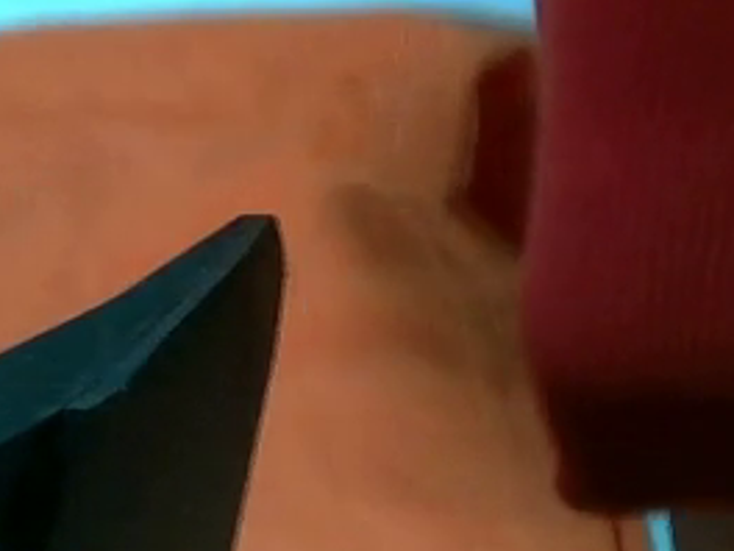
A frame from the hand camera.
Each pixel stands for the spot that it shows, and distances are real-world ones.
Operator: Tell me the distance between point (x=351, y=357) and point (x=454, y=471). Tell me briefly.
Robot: ~2.6 centimeters
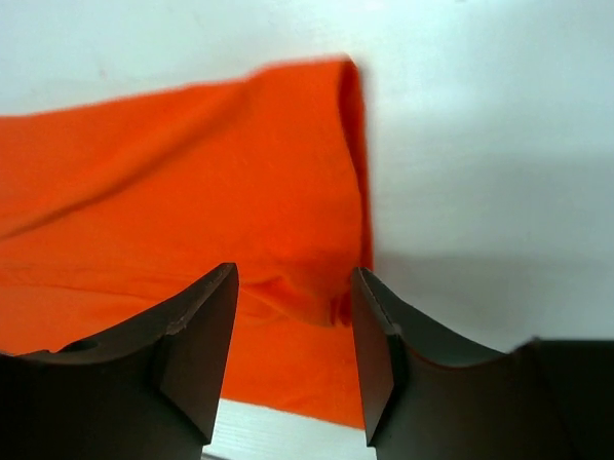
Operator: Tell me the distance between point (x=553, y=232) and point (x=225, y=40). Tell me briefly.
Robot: ~18.3 centimeters
